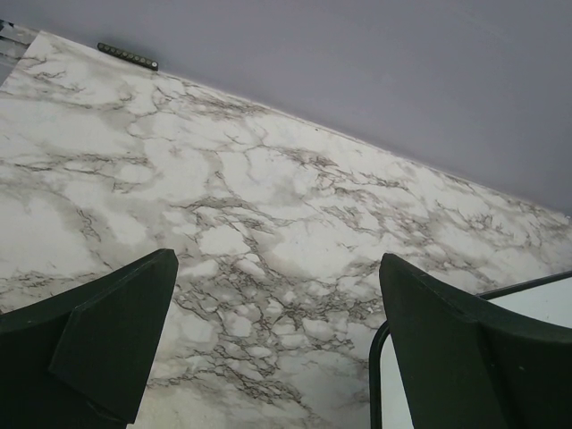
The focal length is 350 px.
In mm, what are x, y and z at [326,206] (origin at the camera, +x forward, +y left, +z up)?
(502, -55, 18)

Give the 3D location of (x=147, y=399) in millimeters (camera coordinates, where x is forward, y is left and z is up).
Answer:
(292, 119, -152)

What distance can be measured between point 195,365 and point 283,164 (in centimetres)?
29.6

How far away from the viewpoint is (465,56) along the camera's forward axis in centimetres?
50.2

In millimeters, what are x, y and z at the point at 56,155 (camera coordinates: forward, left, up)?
(368, 246, 68)

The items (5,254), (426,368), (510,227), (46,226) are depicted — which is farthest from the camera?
(510,227)

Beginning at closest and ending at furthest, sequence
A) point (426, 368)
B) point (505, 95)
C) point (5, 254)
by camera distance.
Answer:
point (426, 368) < point (5, 254) < point (505, 95)

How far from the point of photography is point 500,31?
473 mm

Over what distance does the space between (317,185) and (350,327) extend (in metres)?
0.21

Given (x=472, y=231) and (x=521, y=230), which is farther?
(x=521, y=230)

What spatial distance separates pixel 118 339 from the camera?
99 mm

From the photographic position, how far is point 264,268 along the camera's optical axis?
1.331ft

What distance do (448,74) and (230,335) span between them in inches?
19.09

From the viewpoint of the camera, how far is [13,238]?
1.021ft

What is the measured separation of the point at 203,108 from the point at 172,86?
2.09 inches

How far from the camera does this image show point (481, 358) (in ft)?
0.24

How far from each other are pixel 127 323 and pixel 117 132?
373 millimetres

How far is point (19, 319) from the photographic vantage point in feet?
0.24

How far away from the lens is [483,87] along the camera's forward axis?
0.55 meters

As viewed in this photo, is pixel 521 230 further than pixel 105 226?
Yes

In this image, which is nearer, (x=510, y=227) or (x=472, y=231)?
(x=472, y=231)

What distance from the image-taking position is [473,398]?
7.8 cm
